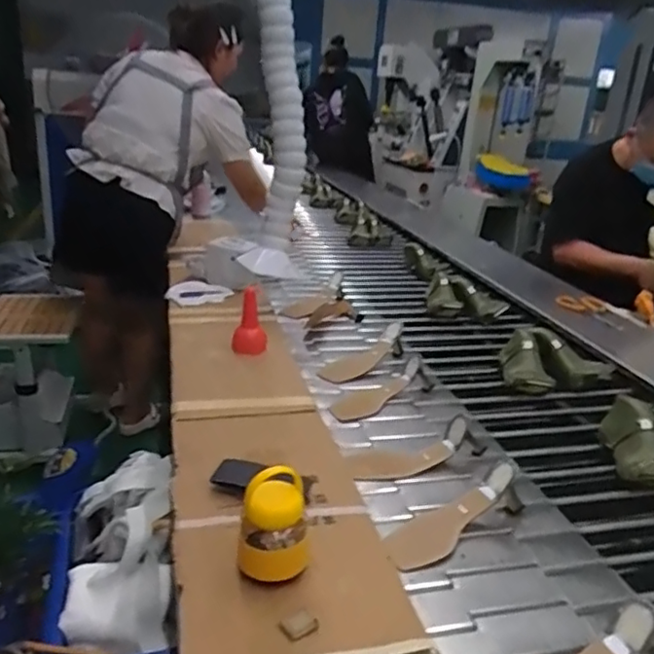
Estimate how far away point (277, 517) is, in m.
0.648
